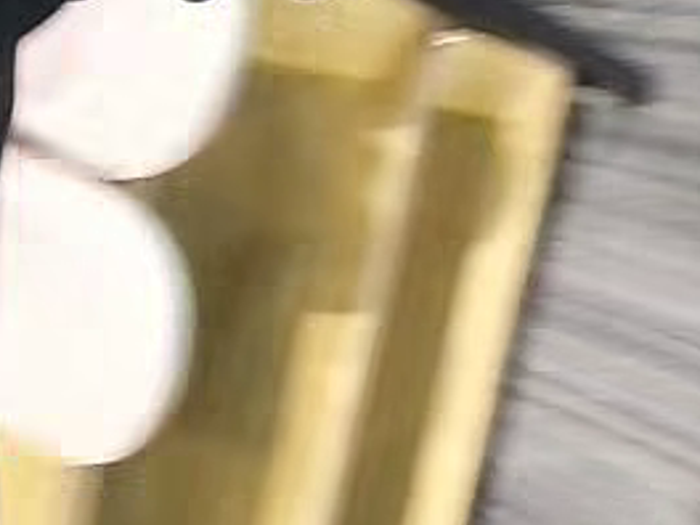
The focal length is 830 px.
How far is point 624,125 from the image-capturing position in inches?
24.75

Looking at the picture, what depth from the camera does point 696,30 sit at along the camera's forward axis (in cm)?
60.5

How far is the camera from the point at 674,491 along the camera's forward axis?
0.623 m

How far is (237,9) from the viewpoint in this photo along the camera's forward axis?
0.764ft

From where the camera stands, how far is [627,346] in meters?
0.634
